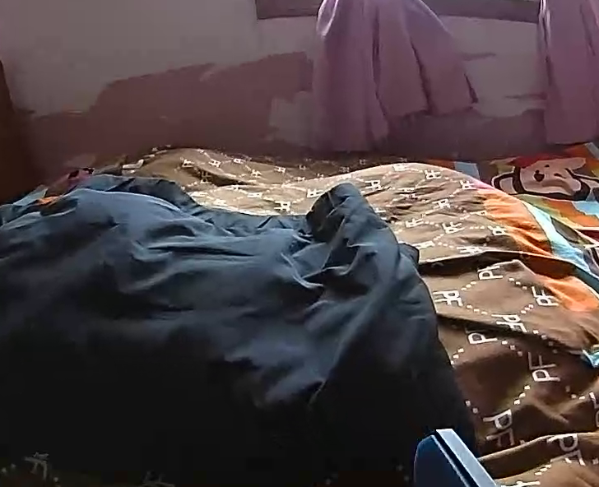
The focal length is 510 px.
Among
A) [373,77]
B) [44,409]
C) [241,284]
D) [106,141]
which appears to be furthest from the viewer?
[106,141]

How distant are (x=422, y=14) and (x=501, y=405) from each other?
1275 millimetres

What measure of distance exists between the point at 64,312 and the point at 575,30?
1.59 meters

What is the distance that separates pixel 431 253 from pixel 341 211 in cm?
16.2

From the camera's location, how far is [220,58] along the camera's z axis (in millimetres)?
1464

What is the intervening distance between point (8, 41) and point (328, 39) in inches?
42.21

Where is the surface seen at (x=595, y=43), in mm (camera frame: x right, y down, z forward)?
(950, -627, 1295)

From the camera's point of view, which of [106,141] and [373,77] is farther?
[106,141]

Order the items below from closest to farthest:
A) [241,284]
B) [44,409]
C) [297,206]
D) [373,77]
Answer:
1. [44,409]
2. [241,284]
3. [297,206]
4. [373,77]

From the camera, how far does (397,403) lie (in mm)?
328

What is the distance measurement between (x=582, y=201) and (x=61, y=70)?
1.58 m

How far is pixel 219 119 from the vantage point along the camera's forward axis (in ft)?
4.96

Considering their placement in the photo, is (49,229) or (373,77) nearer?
(49,229)

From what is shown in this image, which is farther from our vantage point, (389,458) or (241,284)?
(241,284)

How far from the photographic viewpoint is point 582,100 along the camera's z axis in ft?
4.38

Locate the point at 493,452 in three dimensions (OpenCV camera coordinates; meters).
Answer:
(0.154, 0.151, 0.342)

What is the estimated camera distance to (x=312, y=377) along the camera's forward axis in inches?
13.12

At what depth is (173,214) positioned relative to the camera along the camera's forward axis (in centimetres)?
45.0

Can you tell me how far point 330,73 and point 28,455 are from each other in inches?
50.13

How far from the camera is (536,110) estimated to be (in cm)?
142.1

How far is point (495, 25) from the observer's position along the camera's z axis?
1.38 metres

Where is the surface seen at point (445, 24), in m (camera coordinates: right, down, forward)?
(0.461, -0.653, 1.381)

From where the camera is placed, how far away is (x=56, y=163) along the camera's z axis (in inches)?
61.81
